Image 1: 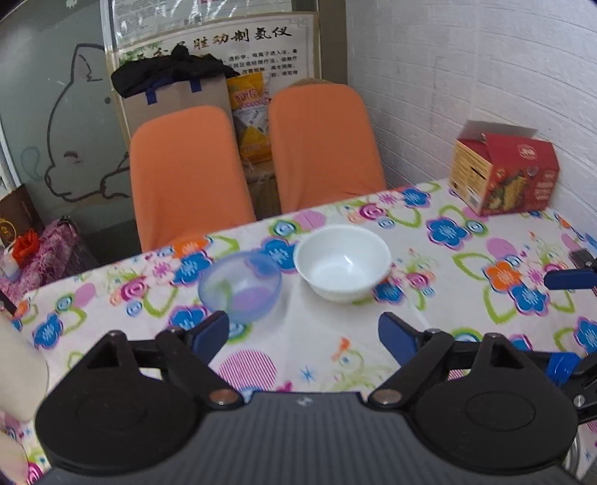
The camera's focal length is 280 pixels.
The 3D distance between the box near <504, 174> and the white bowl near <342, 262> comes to 34 centimetres.
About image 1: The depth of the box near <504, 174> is 39 centimetres.
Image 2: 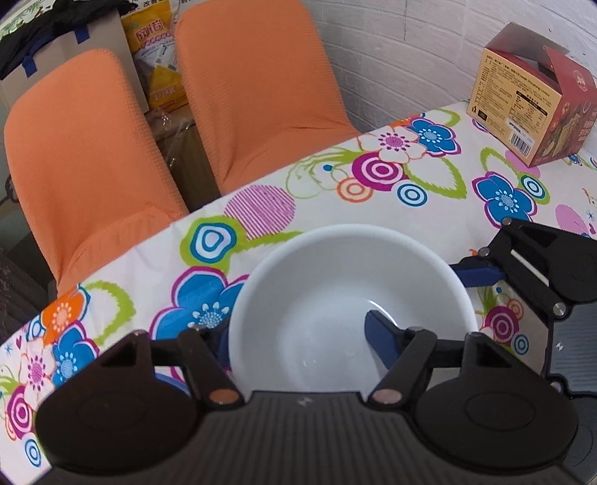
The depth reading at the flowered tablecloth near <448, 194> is 23 centimetres.
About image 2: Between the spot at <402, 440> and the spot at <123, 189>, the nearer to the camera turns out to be the spot at <402, 440>.
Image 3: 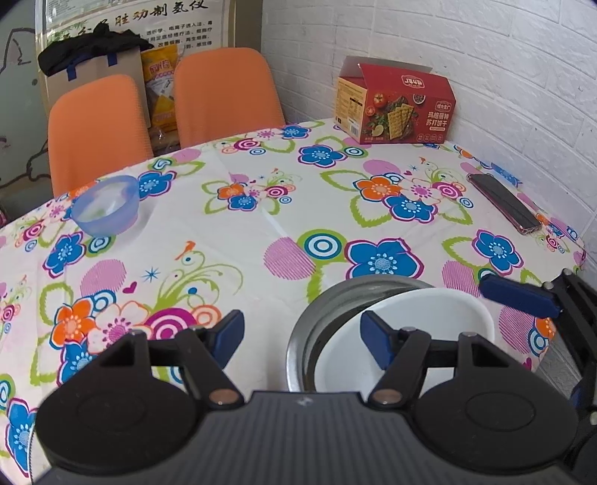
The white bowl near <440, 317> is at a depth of 16 centimetres.
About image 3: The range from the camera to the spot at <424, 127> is 50 centimetres.
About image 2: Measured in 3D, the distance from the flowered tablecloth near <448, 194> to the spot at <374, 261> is 14 centimetres.
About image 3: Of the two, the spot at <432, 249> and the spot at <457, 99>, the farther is the spot at <457, 99>.
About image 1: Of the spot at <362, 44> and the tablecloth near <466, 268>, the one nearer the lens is the tablecloth near <466, 268>.
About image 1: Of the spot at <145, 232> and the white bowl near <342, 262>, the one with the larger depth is the spot at <145, 232>.
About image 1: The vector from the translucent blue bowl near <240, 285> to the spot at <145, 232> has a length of 59 centimetres.
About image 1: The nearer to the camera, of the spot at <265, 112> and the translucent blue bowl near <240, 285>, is the translucent blue bowl near <240, 285>.
